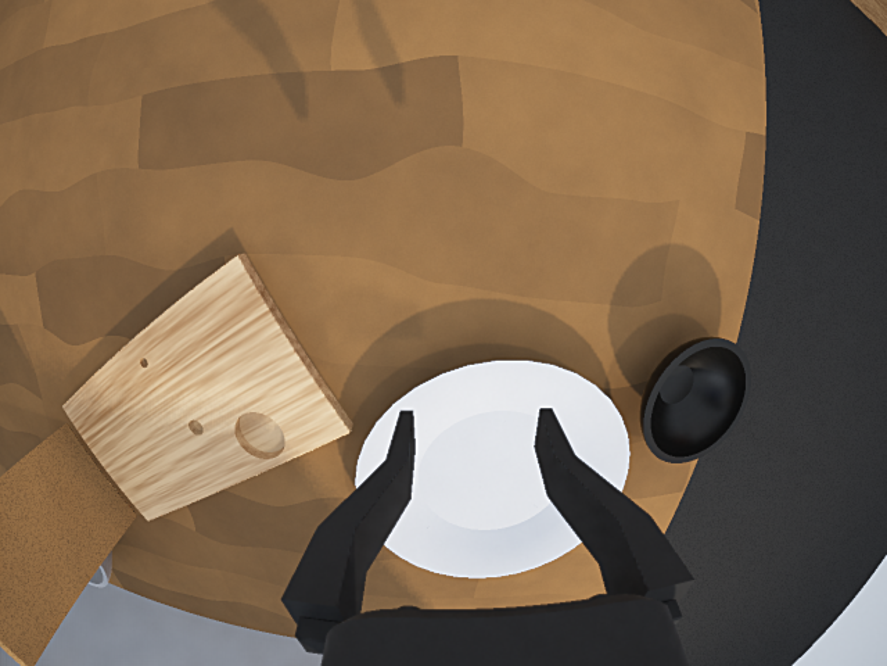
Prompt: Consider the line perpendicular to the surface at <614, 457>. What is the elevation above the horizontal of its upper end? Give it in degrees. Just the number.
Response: 67

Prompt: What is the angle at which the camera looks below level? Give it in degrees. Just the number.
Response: 72

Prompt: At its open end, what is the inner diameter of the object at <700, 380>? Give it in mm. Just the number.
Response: 75

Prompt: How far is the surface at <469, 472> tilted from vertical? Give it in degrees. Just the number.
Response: 90

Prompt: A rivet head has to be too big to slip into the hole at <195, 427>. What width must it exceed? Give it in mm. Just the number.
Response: 12

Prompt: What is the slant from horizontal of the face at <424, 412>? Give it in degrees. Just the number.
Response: 23

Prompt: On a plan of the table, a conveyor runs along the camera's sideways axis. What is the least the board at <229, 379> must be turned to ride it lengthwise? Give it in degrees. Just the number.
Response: 28

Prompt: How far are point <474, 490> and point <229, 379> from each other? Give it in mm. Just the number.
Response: 169

